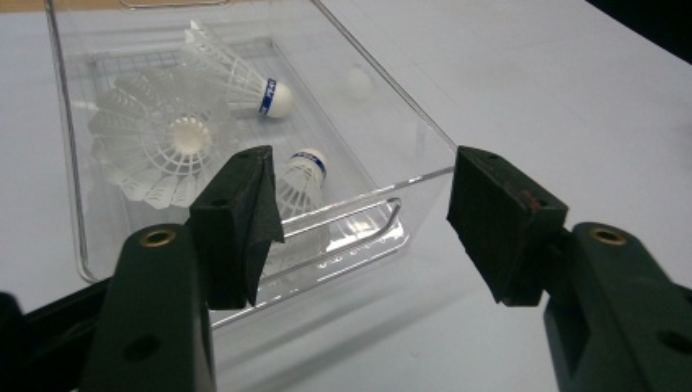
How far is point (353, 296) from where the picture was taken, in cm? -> The depth is 19.6 cm.
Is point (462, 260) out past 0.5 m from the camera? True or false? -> False.
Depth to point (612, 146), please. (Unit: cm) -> About 33.0 cm from the camera.
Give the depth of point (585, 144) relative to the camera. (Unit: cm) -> I'd say 32.5 cm.
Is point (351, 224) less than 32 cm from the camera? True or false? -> True.
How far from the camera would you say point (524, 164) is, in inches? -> Maybe 11.5 in.
